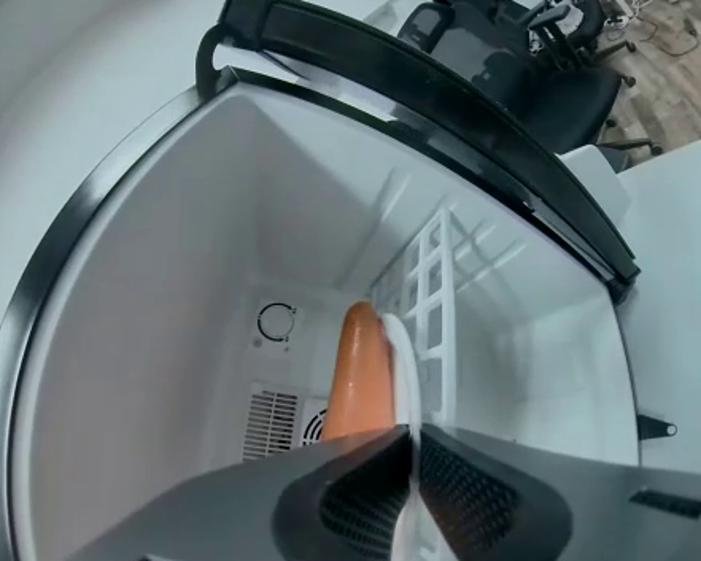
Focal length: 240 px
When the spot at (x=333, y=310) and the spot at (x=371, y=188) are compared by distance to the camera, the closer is the spot at (x=371, y=188).
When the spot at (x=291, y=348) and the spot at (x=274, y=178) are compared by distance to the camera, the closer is the spot at (x=274, y=178).
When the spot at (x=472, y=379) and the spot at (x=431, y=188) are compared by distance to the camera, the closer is the spot at (x=431, y=188).
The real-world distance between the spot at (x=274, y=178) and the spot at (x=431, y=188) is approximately 0.11 metres.
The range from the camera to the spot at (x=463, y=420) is 0.27 metres.
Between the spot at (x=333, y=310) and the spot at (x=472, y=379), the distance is 0.23 metres.
